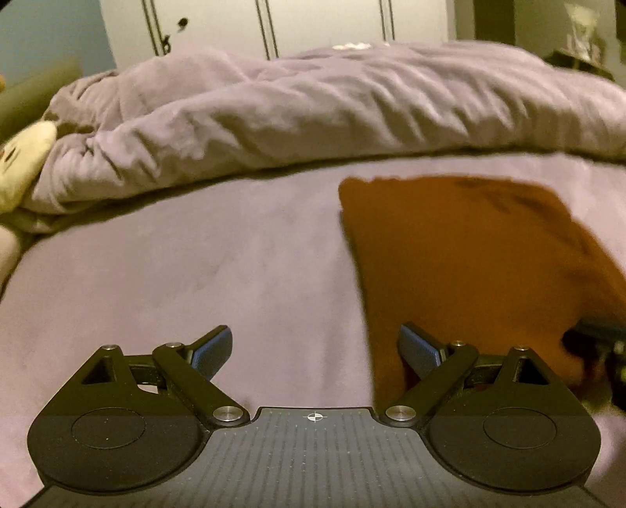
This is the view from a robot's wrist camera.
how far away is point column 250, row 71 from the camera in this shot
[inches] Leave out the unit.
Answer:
24.0
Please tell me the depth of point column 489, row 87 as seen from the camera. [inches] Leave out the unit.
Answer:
13.0
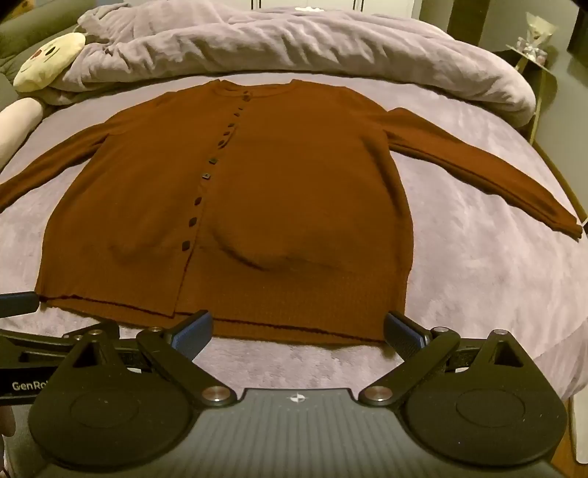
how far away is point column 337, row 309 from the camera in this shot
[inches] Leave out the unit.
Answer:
9.4
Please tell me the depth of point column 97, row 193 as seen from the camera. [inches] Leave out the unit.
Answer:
12.1
